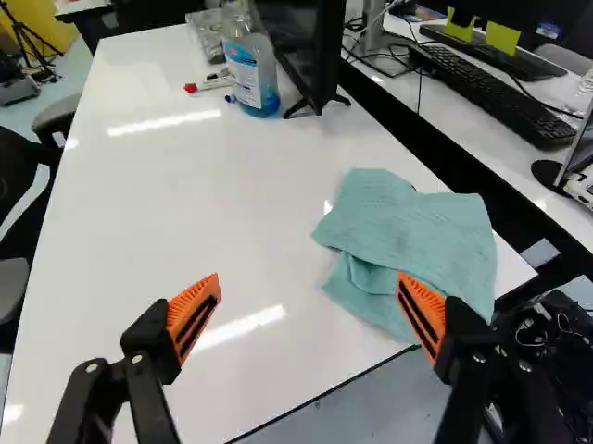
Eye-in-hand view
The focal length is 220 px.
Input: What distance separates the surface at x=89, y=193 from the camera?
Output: I'd say 349 millimetres.
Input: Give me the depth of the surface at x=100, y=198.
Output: Close to 342 millimetres.
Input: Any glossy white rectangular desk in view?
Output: Yep.
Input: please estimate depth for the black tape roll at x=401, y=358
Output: I can't answer that: there isn't a black tape roll in the photo.
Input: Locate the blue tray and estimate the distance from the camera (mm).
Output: This image doesn't seem to have a blue tray in it.
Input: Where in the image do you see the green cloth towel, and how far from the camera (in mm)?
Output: x=413, y=227, 276 millimetres
